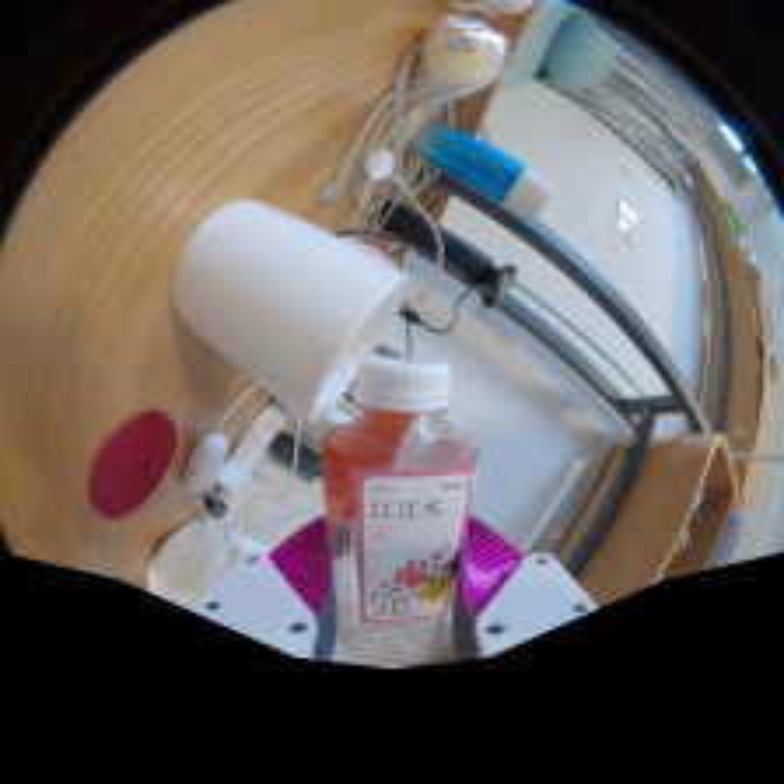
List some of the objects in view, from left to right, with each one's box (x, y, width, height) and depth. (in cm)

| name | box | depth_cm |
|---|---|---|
| white cylindrical lamp | [172, 200, 238, 220] | 9.3 |
| white power strip | [217, 402, 70, 120] | 28.0 |
| white cable | [318, 91, 78, 112] | 16.4 |
| white cable | [350, 105, 80, 126] | 18.2 |
| blue and white tube | [410, 122, 143, 98] | 18.5 |

